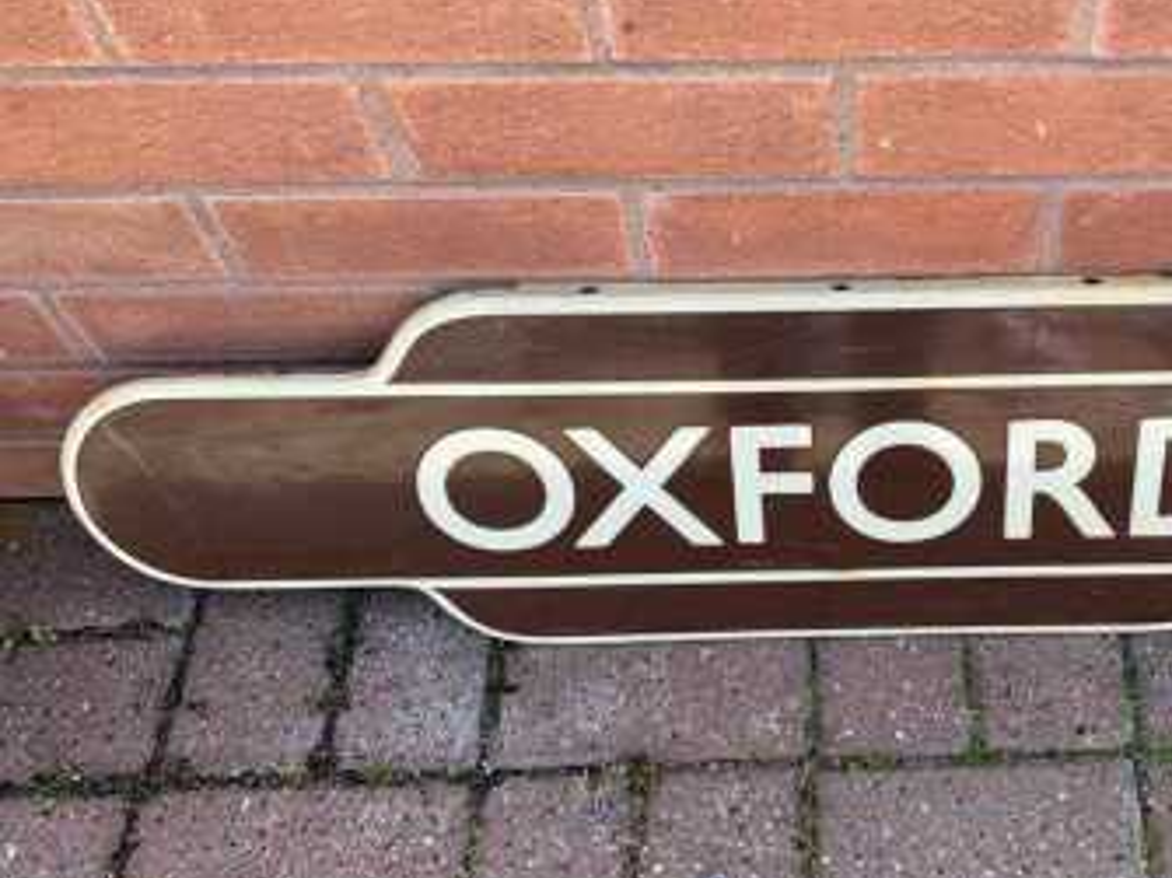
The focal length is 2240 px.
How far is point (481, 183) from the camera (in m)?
1.17
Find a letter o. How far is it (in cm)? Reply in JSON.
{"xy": [495, 533], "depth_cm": 127.2}
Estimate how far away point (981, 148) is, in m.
1.15
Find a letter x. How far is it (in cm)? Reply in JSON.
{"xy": [645, 487], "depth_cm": 125.1}
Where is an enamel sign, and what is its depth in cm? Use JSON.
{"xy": [841, 459], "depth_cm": 125.2}
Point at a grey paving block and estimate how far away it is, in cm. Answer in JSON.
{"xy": [292, 869], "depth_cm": 124.6}
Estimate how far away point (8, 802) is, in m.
1.27
